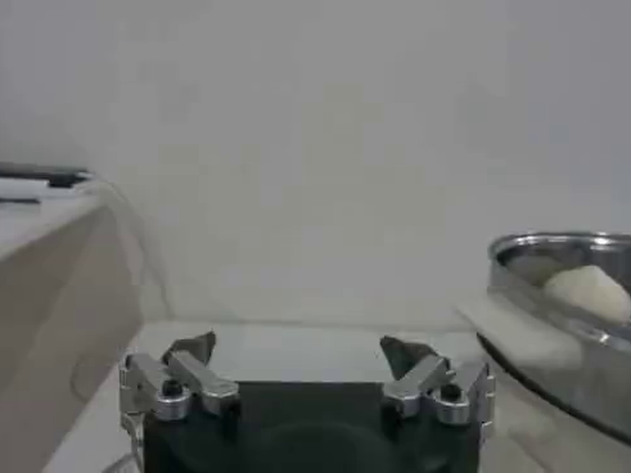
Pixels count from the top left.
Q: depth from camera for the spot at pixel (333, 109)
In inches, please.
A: 23.7 inches
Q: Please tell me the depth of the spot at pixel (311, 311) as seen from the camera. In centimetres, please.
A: 66.3 centimetres
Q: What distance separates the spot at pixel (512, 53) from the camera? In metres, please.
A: 0.596 metres
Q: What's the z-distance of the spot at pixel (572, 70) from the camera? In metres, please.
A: 0.604 metres
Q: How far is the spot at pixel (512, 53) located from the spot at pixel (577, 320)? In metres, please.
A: 0.446 metres
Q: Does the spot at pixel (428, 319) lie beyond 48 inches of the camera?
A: no
